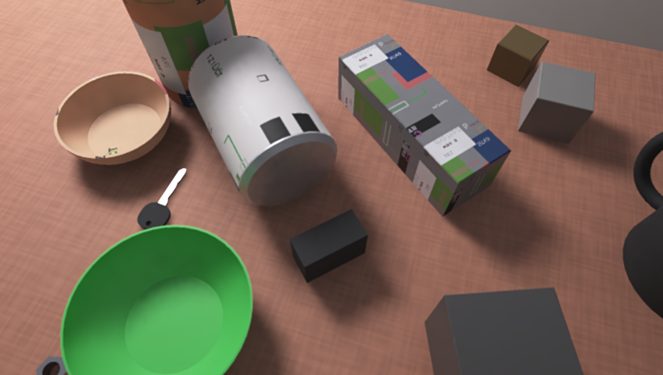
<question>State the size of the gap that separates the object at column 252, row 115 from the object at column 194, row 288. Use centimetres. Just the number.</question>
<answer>3.2</answer>
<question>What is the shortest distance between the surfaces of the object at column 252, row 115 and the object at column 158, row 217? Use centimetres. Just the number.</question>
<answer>3.6</answer>
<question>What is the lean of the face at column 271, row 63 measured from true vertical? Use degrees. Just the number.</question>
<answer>54</answer>
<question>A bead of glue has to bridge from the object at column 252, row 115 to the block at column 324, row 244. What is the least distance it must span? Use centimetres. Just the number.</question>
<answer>3.9</answer>
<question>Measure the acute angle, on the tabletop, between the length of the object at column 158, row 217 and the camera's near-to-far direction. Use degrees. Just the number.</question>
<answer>21</answer>
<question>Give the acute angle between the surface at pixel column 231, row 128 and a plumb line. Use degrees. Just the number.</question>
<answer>47</answer>
